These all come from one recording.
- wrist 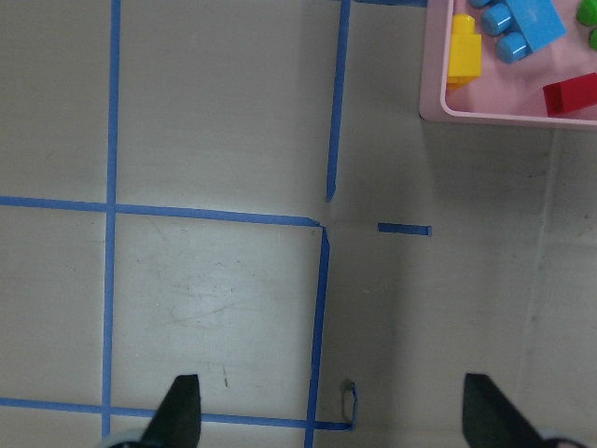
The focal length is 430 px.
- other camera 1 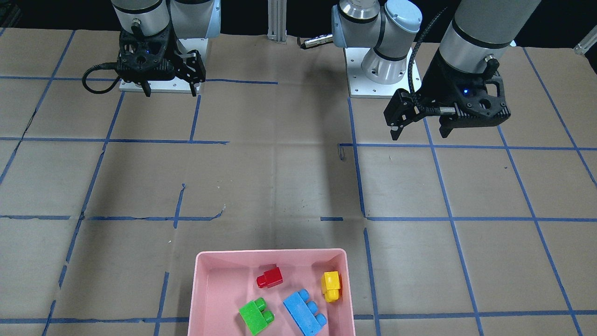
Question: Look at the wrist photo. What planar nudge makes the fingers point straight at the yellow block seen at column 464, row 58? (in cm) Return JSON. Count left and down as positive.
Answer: {"left_cm": -13, "down_cm": -18}

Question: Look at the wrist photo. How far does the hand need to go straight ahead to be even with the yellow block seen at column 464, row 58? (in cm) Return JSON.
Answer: {"answer_cm": 26}

